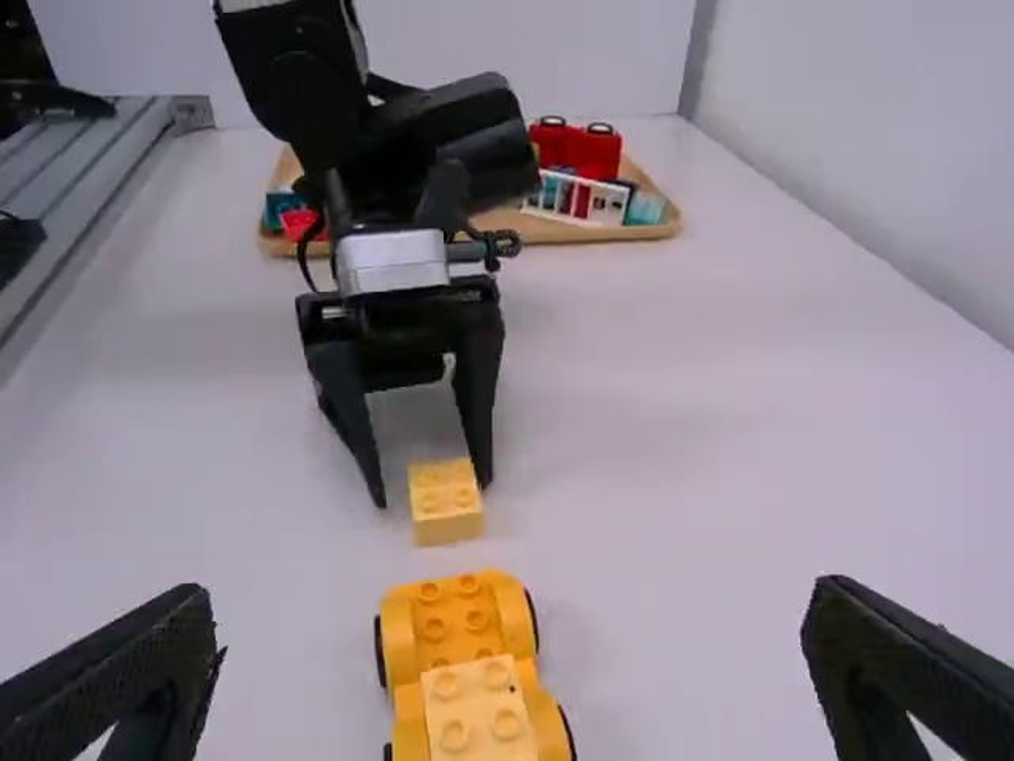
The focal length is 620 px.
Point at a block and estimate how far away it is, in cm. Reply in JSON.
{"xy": [446, 498], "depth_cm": 28.9}
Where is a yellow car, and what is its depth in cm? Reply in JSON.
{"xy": [455, 641], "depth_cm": 23.3}
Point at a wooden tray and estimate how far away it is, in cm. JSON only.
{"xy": [536, 230], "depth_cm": 54.9}
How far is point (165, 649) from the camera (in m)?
0.08
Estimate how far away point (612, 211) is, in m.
0.55
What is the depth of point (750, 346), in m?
0.43
